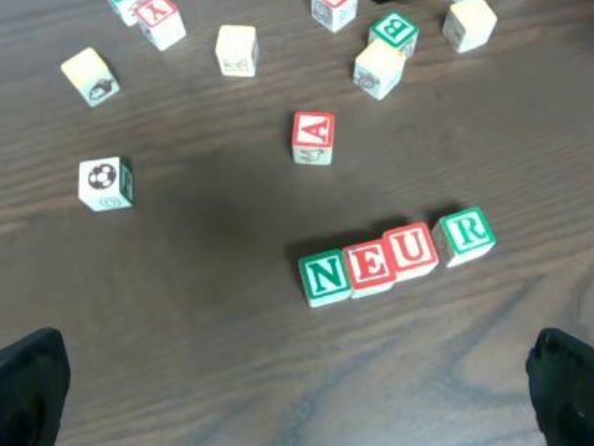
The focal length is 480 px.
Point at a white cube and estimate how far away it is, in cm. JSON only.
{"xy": [158, 12], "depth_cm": 40.9}
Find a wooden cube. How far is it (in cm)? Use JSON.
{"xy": [86, 69], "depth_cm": 38.9}
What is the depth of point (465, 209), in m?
0.36
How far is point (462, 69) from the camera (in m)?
0.41
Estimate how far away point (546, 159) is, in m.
0.37
